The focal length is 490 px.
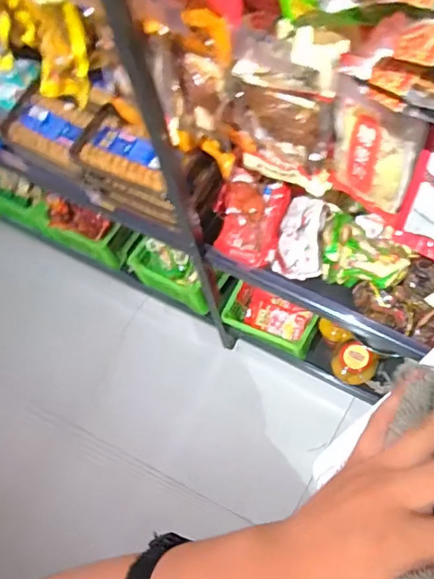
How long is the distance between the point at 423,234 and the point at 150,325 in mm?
1114

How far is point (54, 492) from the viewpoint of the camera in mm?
2097

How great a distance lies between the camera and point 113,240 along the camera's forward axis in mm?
1709

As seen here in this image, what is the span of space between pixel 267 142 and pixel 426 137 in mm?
326

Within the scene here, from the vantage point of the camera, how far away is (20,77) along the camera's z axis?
144.6 centimetres

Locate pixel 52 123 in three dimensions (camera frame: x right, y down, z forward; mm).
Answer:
(-362, -352, 1345)

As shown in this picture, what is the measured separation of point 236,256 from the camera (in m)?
1.225

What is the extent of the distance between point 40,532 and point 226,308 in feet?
4.224

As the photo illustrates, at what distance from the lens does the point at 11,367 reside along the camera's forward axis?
237.5 centimetres

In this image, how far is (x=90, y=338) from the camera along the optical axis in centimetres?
244.8

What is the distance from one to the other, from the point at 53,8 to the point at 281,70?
424 mm

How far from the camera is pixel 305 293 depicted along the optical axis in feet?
3.898

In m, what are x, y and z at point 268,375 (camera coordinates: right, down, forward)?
(0.183, 0.306, 1.675)

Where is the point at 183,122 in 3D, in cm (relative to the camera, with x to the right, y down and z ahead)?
(-5.0, -29.5, 106.0)

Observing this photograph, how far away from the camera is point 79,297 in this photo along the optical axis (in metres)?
2.389

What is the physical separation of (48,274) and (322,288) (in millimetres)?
1538

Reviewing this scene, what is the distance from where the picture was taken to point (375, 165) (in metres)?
0.820
